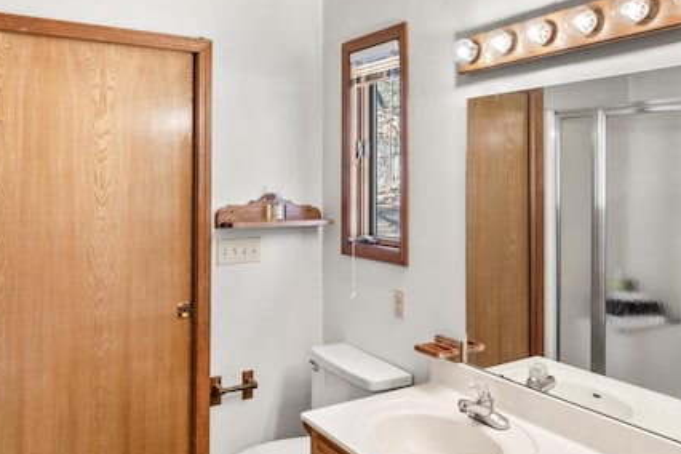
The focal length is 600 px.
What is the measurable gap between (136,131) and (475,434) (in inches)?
64.2

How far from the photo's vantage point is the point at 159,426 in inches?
97.4

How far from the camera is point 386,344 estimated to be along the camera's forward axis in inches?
92.3

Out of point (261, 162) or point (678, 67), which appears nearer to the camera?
point (678, 67)

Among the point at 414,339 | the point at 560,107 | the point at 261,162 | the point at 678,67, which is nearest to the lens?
the point at 678,67

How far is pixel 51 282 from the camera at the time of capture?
2245mm

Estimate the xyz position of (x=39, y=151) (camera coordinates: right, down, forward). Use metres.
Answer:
(-1.05, -0.27, 2.20)

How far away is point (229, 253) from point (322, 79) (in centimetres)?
88

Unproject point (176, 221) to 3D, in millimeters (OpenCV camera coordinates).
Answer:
(-644, -26, 2447)

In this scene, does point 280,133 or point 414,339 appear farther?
point 280,133

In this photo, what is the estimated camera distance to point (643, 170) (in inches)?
54.3

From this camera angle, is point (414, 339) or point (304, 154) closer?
point (414, 339)

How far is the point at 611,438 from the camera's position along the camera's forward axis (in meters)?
1.42

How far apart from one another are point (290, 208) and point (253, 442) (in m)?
1.01

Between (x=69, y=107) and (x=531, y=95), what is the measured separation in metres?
1.63

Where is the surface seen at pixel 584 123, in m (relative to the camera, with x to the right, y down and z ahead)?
(0.64, -0.27, 1.52)

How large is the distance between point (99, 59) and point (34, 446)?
1.40 m

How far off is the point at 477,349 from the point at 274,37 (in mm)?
1566

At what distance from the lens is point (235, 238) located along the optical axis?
99.9 inches

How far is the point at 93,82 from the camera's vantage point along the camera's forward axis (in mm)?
2268

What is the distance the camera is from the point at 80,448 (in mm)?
2339

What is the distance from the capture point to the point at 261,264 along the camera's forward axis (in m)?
2.61

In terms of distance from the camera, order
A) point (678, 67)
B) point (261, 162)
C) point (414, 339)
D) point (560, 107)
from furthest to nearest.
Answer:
point (261, 162) → point (414, 339) → point (560, 107) → point (678, 67)
